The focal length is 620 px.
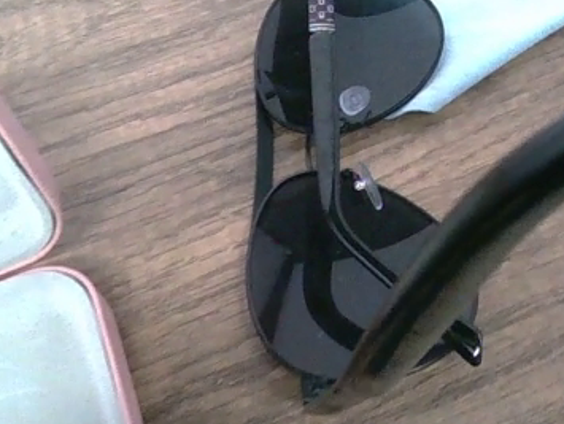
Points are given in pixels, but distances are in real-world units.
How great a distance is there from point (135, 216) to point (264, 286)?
45 mm

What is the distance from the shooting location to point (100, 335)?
140 millimetres

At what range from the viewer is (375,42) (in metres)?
0.190

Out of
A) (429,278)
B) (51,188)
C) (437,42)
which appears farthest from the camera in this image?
(437,42)

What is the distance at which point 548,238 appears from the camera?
160 mm

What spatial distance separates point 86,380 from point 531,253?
4.52 inches

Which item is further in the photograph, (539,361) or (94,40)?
(94,40)

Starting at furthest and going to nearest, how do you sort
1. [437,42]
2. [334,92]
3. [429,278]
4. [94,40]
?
1. [94,40]
2. [437,42]
3. [334,92]
4. [429,278]

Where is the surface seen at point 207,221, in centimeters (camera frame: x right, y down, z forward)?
(-2.0, 0.3, 17.1)

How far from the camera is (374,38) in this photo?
0.191 m

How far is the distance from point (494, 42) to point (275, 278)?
102 mm

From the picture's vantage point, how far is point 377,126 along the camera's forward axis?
18.3 centimetres

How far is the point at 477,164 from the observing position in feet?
0.569

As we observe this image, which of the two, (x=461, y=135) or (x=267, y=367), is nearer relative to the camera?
(x=267, y=367)

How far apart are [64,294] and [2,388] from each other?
0.029 m

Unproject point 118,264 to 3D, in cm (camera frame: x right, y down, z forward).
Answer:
(-4.4, 1.4, 16.7)

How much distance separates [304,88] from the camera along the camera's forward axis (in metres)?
0.181

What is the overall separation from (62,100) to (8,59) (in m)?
0.028

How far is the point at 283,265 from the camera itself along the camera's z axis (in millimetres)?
156

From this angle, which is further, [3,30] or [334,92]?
[3,30]

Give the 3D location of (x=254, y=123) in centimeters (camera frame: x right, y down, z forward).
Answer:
(-0.8, -2.6, 18.8)

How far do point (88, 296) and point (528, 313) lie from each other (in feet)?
0.348

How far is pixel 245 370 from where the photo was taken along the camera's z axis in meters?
0.148
